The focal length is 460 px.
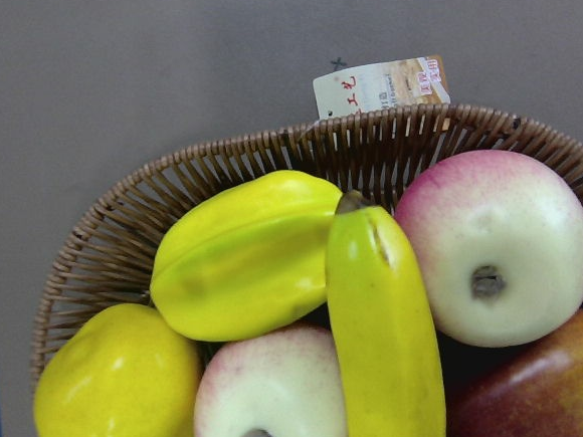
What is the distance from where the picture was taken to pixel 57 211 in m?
0.28

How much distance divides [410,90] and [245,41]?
10.0 centimetres

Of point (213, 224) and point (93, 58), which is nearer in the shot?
point (213, 224)

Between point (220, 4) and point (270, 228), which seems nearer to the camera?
point (270, 228)

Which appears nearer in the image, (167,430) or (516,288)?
(516,288)

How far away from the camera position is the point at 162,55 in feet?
0.91

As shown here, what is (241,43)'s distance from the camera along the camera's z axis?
27.3cm

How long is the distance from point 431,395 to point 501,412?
48mm

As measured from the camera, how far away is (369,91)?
252 millimetres

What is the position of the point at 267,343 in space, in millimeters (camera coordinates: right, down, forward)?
(-10, 52, 196)

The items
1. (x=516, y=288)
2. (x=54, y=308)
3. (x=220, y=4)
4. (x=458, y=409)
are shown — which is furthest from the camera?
(x=220, y=4)

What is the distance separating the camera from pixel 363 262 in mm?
162

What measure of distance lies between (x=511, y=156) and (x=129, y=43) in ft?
0.74

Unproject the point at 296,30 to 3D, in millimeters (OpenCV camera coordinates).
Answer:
(3, -110, 269)

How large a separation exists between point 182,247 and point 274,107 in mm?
105

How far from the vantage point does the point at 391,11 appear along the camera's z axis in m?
0.26

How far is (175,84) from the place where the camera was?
0.28 m

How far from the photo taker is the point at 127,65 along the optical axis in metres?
0.28

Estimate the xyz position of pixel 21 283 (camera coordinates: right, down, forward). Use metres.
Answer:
(-0.168, 0.041, 0.288)

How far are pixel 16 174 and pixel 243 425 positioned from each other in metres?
0.22

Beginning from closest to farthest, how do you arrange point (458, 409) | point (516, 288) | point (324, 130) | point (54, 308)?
point (516, 288)
point (458, 409)
point (324, 130)
point (54, 308)

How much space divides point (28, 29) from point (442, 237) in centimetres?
28.0

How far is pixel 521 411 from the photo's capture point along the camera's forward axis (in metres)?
0.19
